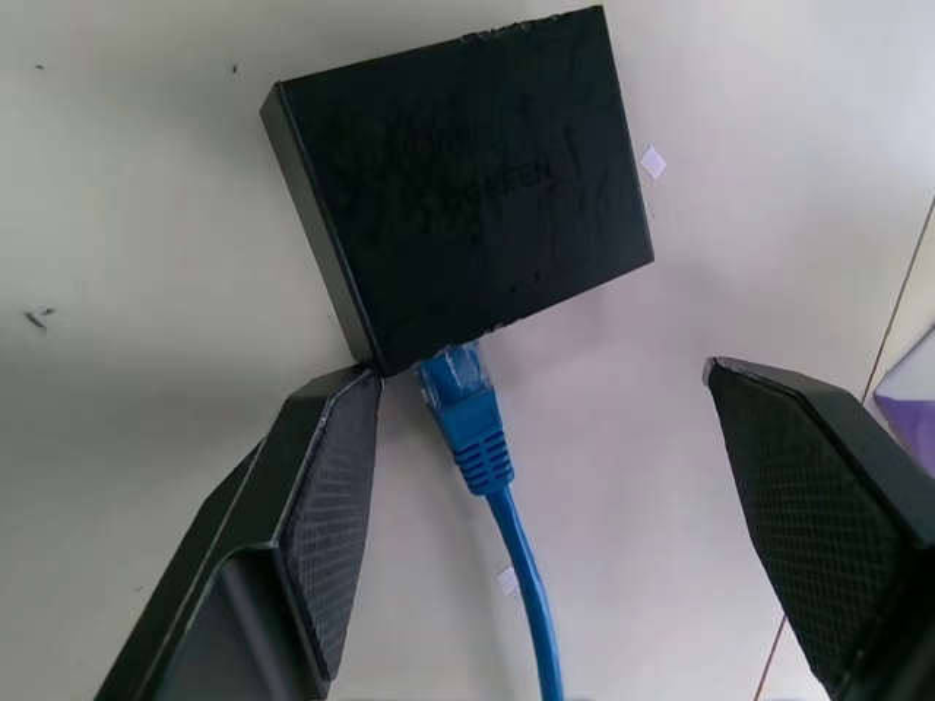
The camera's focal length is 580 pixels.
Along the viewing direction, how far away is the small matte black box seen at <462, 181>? 0.093 metres
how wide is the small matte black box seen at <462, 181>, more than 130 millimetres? No
